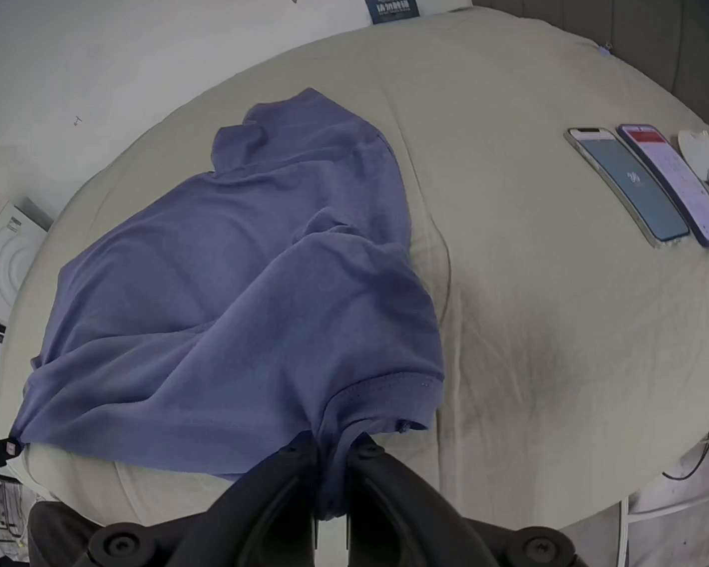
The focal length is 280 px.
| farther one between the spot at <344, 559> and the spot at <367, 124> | the spot at <367, 124> |
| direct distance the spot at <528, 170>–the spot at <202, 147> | 45.0 centimeters |
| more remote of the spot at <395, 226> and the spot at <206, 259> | the spot at <206, 259> |
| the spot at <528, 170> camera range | 19.7 centimeters |
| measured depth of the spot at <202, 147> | 38.8 centimeters |
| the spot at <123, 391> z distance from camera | 17.1 centimeters |
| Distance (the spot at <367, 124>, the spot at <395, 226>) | 14.8 centimeters |
